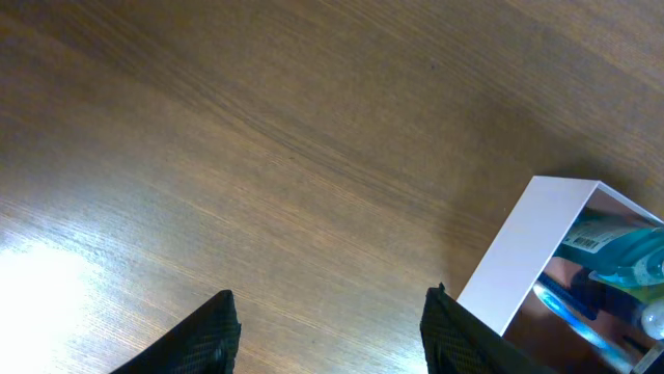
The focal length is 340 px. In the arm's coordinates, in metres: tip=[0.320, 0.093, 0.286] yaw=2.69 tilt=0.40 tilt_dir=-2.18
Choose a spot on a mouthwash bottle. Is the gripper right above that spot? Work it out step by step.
Mouthwash bottle: at (609, 244)
Spot straight below the gripper: (314, 201)
Error right in the image ≈ 0.274 m
Error up in the image ≈ -0.029 m
Image right, in the arm's axes = (cos(yaw), sin(yaw)) = (cos(2.69), sin(2.69)) = (-0.900, 0.436)
Image up, in the arm's axes = (-sin(yaw), cos(yaw)) = (-0.436, -0.900)
Move = error right × image right + error up × image up = 0.274 × (-0.900, 0.436) + (-0.029) × (-0.436, -0.900) = (-0.234, 0.146) m
Target = tip + move = (0.320, 0.093) + (-0.234, 0.146) = (0.086, 0.239) m
Distance to move = √((-0.234)² + 0.146²) = 0.276 m
Lined up (within 0.02 m)? 0.276 ≥ 0.02, so no
